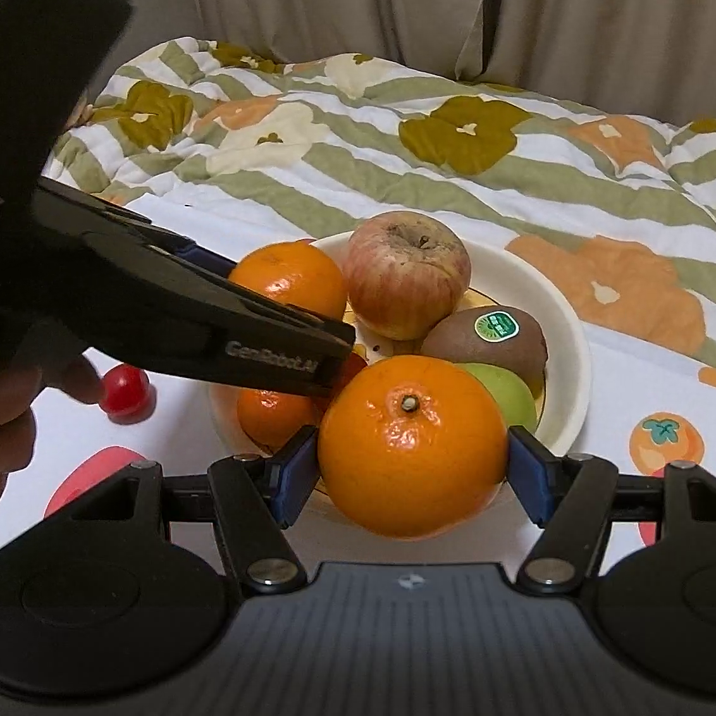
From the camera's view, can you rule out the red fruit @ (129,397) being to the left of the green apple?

no

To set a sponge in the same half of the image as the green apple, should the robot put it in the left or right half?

right

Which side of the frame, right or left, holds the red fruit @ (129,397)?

left

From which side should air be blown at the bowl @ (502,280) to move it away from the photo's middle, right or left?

left

